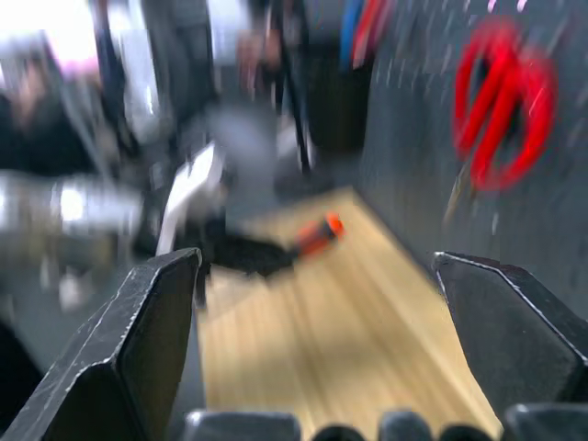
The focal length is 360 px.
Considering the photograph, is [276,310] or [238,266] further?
[276,310]

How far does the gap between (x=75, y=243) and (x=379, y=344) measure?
30.1cm

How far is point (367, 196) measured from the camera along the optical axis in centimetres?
55.9

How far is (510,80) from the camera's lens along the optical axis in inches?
8.34

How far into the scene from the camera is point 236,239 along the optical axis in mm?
290

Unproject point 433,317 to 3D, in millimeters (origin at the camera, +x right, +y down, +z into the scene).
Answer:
(156, 107, 397)

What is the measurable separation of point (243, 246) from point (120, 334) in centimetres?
23.0

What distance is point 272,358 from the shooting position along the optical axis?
1.279 feet

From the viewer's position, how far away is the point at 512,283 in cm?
7.4

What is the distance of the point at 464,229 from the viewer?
34.2 cm

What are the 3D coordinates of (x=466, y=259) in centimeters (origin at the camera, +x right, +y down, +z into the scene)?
(4.5, 1.0, 9.3)

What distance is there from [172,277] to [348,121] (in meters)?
0.30

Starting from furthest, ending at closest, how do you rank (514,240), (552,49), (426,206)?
(426,206) → (514,240) → (552,49)

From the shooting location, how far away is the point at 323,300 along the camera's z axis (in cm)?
44.8

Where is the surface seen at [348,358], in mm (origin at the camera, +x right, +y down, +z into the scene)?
(59, 143, 372)

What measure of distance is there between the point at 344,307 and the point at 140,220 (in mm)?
258

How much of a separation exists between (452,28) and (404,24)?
6.7 cm

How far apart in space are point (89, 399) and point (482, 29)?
0.30 meters

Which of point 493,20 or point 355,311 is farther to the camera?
point 355,311

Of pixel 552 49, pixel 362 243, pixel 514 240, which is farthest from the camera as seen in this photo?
pixel 362 243

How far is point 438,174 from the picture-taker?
0.36 m

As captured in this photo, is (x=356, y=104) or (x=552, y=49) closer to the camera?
(x=552, y=49)

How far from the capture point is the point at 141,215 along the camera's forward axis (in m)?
0.28
